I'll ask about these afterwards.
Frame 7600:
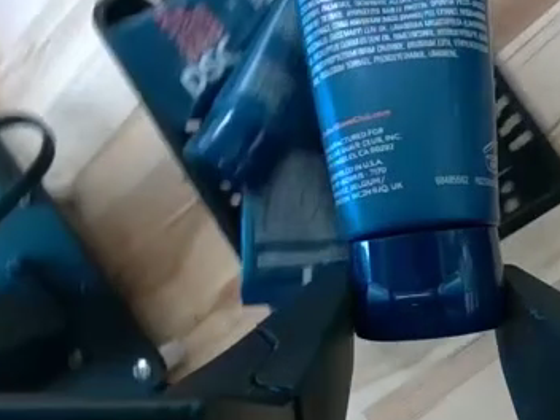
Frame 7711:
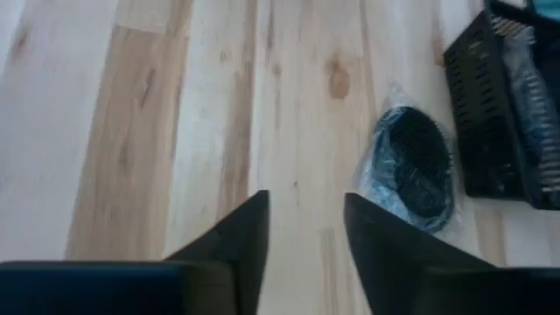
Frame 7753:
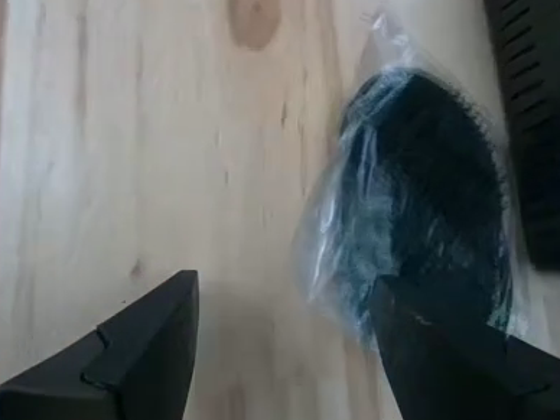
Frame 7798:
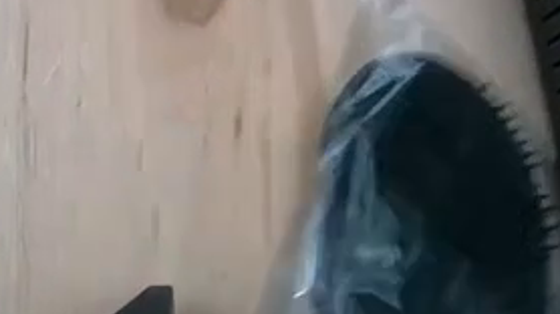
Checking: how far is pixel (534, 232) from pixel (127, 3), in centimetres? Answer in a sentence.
The real-world distance between pixel (534, 232) and pixel (127, 3) is approximately 10.4 cm.

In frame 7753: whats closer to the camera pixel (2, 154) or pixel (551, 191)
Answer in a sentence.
Looking at pixel (2, 154) and pixel (551, 191), what sits nearer the lens is pixel (2, 154).

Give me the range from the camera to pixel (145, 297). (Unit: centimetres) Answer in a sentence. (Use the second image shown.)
The camera sees pixel (145, 297) at a depth of 3.4 cm.

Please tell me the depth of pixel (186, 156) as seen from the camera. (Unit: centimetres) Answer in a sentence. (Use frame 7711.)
The range from the camera to pixel (186, 156) is 16.9 cm.

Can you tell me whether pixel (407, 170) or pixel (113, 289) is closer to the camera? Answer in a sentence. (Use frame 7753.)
Looking at pixel (407, 170) and pixel (113, 289), the camera sits closer to pixel (113, 289).

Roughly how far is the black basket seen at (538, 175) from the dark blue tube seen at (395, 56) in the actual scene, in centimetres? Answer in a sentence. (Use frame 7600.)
The segment joining the black basket seen at (538, 175) and the dark blue tube seen at (395, 56) has a length of 9.4 cm.

